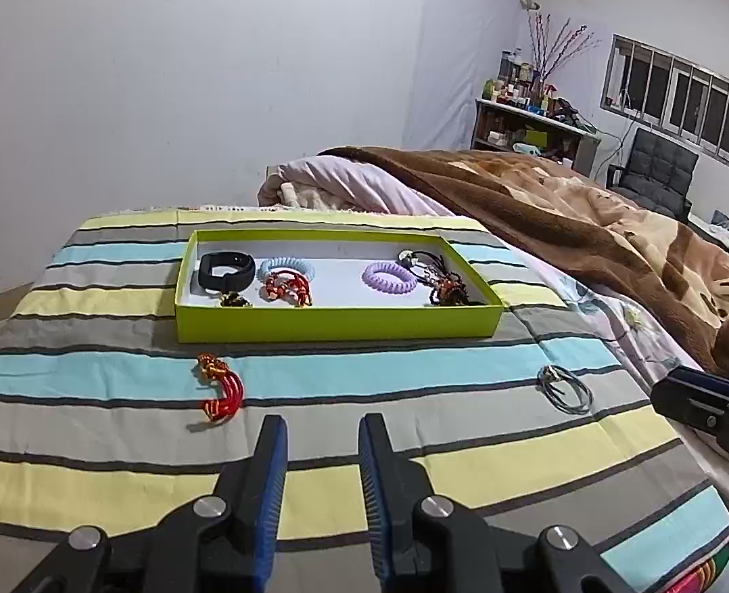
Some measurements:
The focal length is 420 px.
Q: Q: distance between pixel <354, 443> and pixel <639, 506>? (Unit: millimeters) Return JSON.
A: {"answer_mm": 214}
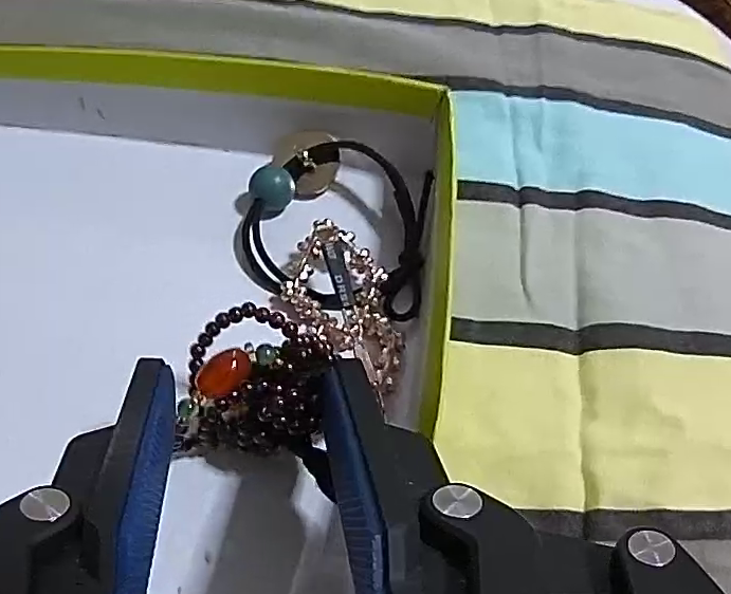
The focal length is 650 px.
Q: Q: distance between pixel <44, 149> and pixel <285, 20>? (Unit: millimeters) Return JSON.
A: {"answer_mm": 115}
